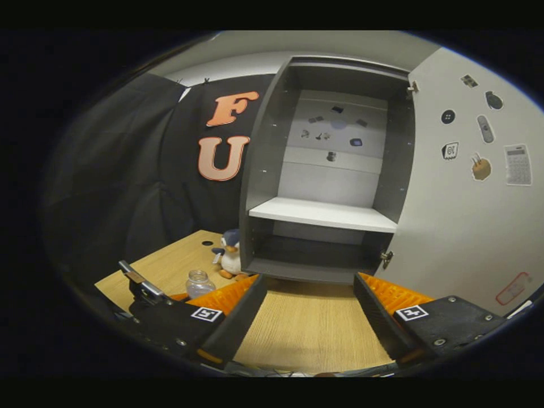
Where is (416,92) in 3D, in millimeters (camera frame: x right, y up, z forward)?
(364, 359, 277)

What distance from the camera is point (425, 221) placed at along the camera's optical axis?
250 mm

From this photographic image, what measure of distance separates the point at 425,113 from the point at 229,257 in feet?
2.349

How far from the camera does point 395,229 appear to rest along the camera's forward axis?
0.377m

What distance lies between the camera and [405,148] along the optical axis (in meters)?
0.392

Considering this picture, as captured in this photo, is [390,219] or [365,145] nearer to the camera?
[390,219]

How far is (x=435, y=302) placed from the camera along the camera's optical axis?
0.052 m

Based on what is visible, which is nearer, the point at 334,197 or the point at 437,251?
the point at 437,251

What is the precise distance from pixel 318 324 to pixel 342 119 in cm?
85.6

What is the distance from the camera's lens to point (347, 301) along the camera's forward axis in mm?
436

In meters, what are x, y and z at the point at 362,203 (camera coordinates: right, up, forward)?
(0.385, 0.003, 0.698)

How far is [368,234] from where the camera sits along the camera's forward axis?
0.637m

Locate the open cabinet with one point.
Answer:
[324, 209]

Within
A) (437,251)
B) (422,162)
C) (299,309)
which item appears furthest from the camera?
(299,309)

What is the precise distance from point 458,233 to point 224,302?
297mm

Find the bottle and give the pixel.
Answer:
(198,282)

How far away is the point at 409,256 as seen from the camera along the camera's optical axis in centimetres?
28.3

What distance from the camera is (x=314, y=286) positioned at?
52.6 cm

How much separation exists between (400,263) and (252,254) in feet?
1.352
